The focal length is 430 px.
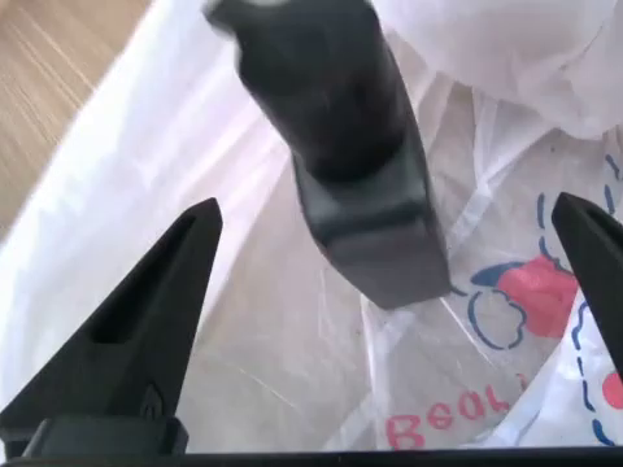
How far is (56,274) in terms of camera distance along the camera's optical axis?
0.16 metres

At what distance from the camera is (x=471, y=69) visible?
0.522 ft

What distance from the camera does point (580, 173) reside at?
15.7cm

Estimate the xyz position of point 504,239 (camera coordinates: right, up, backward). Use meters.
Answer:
(0.079, -0.002, -0.167)

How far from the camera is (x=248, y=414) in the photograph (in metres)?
0.19

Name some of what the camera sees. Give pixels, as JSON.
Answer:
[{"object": "dark pump bottle", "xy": [353, 155]}, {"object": "white shopping bag", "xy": [561, 78]}]

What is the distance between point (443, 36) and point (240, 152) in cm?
9.3

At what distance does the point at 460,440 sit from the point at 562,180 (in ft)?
0.35

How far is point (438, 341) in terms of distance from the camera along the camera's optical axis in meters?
0.17

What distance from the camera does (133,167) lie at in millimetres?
156

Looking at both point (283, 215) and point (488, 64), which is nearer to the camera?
point (488, 64)

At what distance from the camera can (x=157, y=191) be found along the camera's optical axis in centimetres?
16.8

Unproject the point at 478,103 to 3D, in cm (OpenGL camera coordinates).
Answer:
(7.1, 5.6, -17.5)

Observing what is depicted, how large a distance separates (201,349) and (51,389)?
0.469 feet

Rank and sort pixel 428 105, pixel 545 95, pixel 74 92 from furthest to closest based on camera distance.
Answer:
pixel 74 92 → pixel 428 105 → pixel 545 95

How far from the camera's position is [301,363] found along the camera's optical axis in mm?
189

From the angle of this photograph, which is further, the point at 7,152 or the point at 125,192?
the point at 7,152
